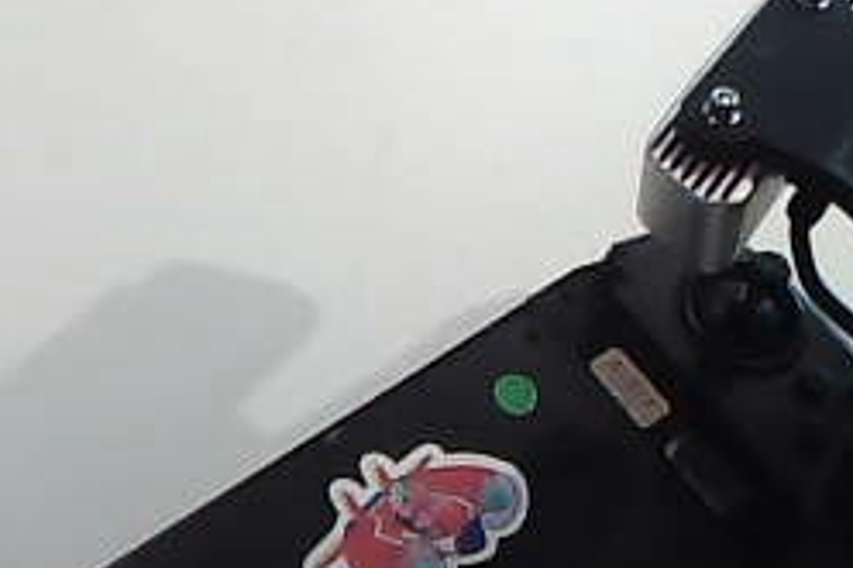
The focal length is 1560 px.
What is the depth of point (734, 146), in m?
0.318
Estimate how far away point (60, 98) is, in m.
0.398
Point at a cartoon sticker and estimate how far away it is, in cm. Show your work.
Location: (424, 514)
Edge pixels: (330, 497), (493, 554)
Size in the image = √((493 − 330)² + (554 − 497)²) = 173 px
True size ≈ 3.6 cm
Depth = focal length × true size / size in the image = 1560 × 3.6 / 173 = 32.5 cm
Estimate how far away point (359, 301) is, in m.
0.391
